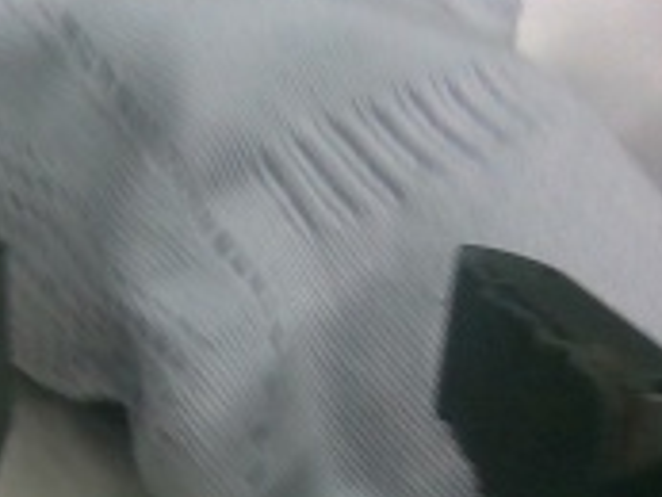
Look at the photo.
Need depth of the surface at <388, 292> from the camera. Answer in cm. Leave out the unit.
11.9
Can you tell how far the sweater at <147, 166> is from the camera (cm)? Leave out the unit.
12.0
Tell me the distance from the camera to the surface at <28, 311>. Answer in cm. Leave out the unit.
11.9
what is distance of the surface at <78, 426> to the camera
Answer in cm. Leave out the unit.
15.5
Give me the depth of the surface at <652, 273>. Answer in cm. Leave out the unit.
13.3
